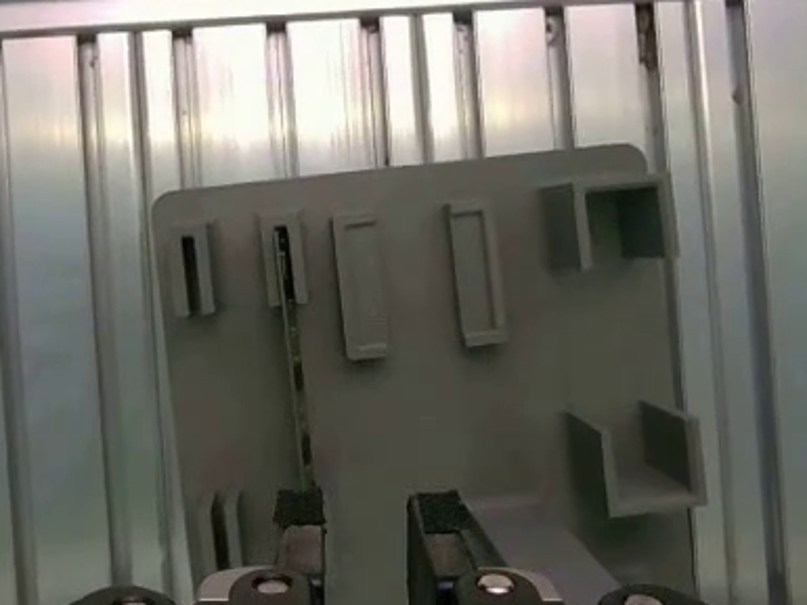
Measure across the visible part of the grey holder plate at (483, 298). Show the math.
Physical size ≈ 20.7 cm
Edge pixels: (180, 455), (676, 400)
Apparent size = √((676 − 180)² + (455 − 400)²) = 499 px
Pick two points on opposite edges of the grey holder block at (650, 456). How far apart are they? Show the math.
Physical size ≈ 4.8 cm
Edge pixels: (574, 466), (701, 451)
Apparent size = √((701 − 574)² + (466 − 451)²) = 128 px
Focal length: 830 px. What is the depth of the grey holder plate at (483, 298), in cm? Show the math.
Depth = focal length × physical size / apparent size = 830 × 20.7 / 499 = 34.4 cm
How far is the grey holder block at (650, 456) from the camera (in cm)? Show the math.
Depth = focal length × physical size / apparent size = 830 × 4.8 / 128 = 31.1 cm
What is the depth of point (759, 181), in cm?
35.7
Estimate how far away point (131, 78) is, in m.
0.350
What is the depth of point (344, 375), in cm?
34.0
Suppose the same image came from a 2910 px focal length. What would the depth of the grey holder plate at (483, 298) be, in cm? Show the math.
Depth = focal length × physical size / apparent size = 2910 × 20.7 / 499 = 120.7 cm
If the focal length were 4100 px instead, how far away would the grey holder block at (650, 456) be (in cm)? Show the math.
Depth = focal length × physical size / apparent size = 4100 × 4.8 / 128 = 153.8 cm
